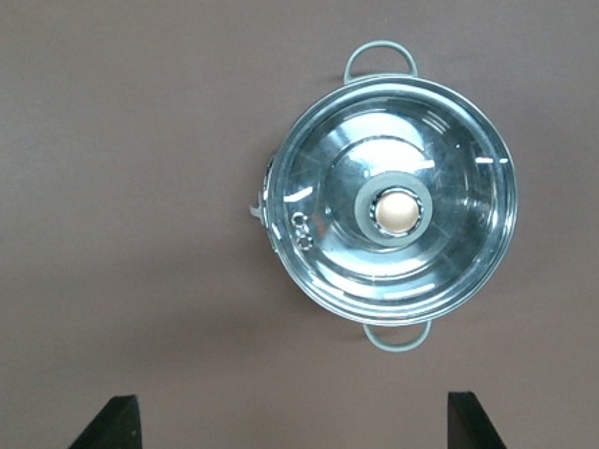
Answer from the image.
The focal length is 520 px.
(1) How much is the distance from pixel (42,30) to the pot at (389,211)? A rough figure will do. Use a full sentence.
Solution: From pixel (42,30) to the pot at (389,211) it is 481 mm.
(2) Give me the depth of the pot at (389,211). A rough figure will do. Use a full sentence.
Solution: The photo places the pot at (389,211) at a depth of 430 mm.
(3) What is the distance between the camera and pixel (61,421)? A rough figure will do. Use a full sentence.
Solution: The range from the camera to pixel (61,421) is 706 mm.
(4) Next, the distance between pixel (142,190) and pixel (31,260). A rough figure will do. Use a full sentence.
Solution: The distance separating pixel (142,190) and pixel (31,260) is roughly 171 mm.
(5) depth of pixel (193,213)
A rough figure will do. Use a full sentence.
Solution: From the lens, pixel (193,213) is about 647 mm away.
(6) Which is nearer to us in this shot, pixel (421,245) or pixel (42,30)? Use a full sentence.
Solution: Measured from the camera, the closer of pixel (421,245) and pixel (42,30) is pixel (421,245).
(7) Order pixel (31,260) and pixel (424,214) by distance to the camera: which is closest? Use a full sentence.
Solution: Between pixel (424,214) and pixel (31,260), the nearer to the camera turns out to be pixel (424,214).
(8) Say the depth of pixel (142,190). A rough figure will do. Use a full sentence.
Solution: The camera sees pixel (142,190) at a depth of 648 mm.
